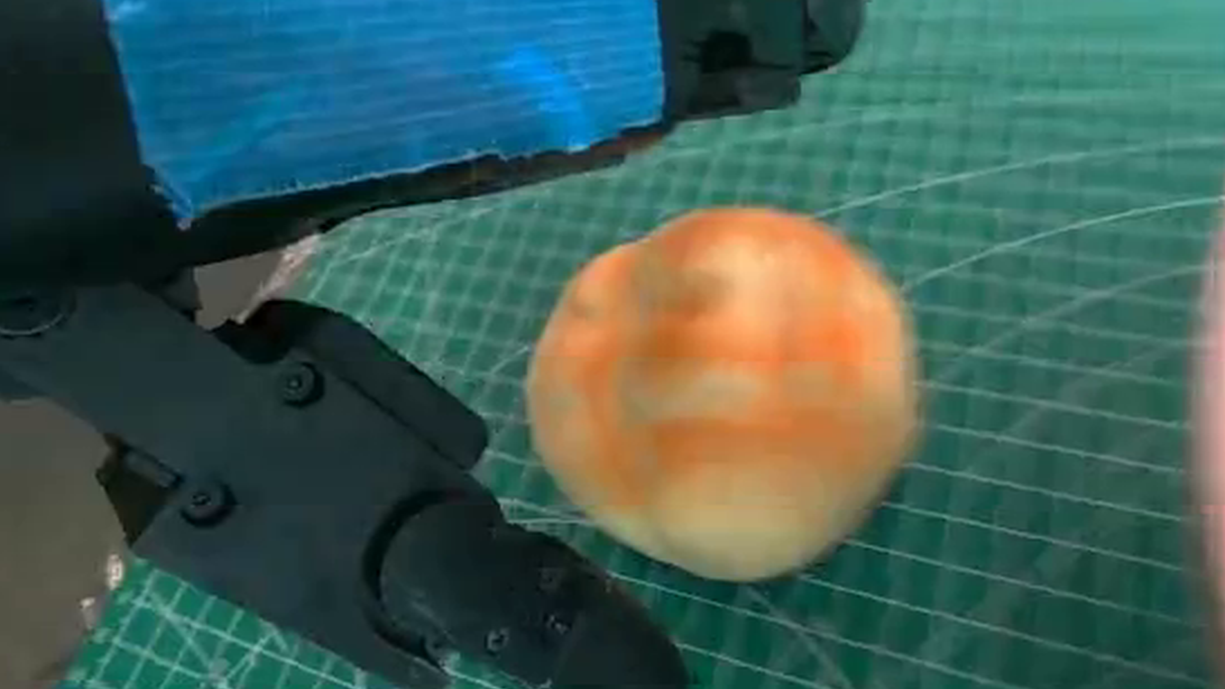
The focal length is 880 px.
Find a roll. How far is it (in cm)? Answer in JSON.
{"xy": [723, 391], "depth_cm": 15.2}
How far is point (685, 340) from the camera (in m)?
0.15
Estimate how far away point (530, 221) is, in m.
0.25
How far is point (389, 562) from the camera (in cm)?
9.0
